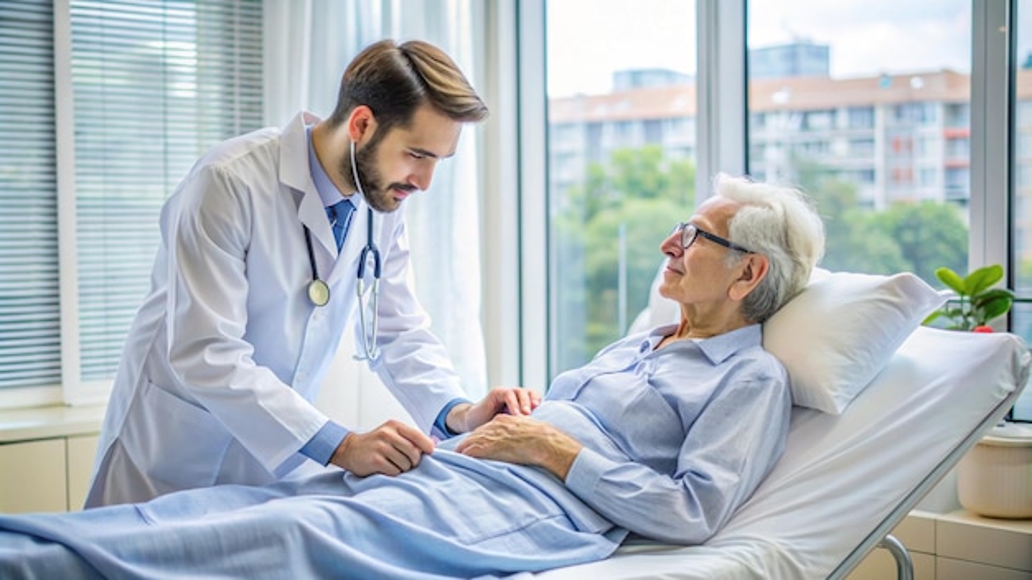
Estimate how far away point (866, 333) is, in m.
2.04
